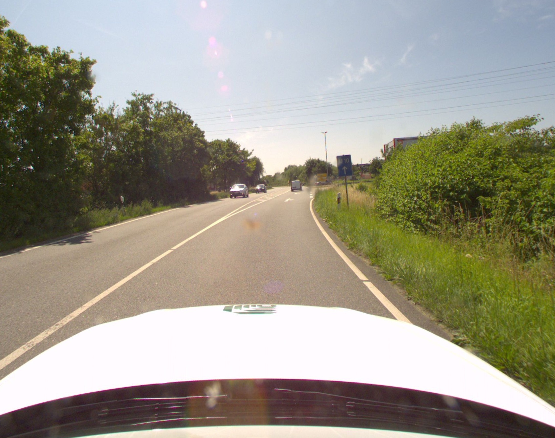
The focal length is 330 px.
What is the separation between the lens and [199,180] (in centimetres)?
3541

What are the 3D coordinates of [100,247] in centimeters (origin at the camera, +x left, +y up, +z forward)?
(431, -69, 756)

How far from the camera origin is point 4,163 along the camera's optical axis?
9486 mm

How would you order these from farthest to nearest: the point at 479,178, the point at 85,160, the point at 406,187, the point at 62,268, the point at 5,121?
1. the point at 85,160
2. the point at 5,121
3. the point at 406,187
4. the point at 479,178
5. the point at 62,268

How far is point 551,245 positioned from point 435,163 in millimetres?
3907

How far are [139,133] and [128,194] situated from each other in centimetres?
415

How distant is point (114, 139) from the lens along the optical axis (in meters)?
17.4

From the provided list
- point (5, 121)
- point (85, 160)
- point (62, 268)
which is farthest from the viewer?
point (85, 160)

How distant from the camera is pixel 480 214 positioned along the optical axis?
797cm

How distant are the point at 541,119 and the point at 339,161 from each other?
6652mm

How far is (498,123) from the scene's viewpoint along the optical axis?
11.4 meters

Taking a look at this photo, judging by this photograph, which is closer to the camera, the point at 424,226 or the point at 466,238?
the point at 466,238

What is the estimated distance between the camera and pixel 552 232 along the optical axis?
5696 millimetres

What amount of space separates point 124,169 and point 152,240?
11.6 metres

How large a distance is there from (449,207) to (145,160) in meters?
22.2

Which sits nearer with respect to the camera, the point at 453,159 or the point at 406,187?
the point at 453,159

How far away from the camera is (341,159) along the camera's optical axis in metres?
14.3

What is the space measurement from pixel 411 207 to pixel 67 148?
13.8 meters

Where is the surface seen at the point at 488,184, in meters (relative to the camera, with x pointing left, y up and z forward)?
(-4.31, 0.74, 7.23)

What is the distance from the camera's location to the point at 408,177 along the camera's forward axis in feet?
33.3

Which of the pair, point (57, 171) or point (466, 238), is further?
point (57, 171)

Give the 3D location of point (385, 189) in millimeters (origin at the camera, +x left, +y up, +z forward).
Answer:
(-4180, 1219, 13428)

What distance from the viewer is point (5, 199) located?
9.87 m
